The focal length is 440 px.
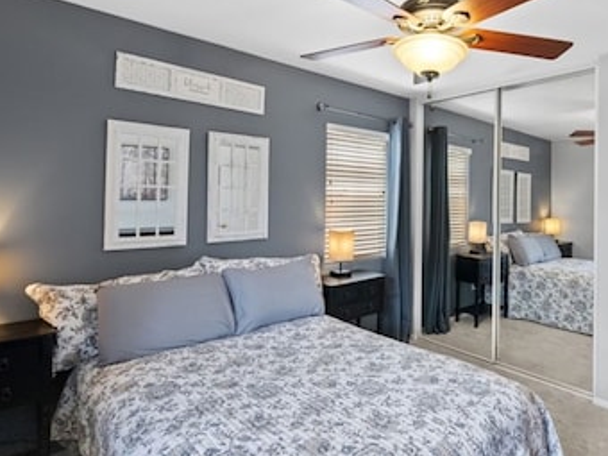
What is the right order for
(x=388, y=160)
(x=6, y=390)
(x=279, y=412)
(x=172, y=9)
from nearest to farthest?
(x=279, y=412), (x=6, y=390), (x=172, y=9), (x=388, y=160)

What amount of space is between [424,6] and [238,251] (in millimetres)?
2242

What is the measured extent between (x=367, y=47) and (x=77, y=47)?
1.78m

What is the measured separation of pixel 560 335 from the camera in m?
4.07

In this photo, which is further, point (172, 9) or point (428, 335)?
point (428, 335)

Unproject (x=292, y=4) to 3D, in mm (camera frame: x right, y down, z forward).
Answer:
(-45, -1290, 2514)

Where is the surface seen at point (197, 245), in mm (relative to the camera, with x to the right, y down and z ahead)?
(-702, 110, 3290)

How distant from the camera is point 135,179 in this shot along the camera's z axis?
3020 millimetres

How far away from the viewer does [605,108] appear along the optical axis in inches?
112

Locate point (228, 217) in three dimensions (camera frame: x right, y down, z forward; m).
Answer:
(-0.51, -0.09, 3.38)

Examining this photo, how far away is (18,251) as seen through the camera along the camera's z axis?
2.72 metres

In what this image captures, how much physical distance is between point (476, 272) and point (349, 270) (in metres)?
1.40

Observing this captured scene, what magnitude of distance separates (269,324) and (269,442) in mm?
1278

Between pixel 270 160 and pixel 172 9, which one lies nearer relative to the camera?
pixel 172 9

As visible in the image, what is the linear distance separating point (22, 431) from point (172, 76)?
2.25 m

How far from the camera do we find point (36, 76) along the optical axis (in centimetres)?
271

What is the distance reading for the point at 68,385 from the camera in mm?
2654

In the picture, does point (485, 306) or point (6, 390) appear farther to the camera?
point (485, 306)

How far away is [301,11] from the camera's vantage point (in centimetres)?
259

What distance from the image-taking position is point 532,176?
3.87 meters

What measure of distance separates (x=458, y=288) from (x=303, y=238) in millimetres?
1983

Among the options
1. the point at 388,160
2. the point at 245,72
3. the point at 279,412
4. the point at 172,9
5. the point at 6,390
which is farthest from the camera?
the point at 388,160

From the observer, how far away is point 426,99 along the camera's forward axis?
14.2 ft
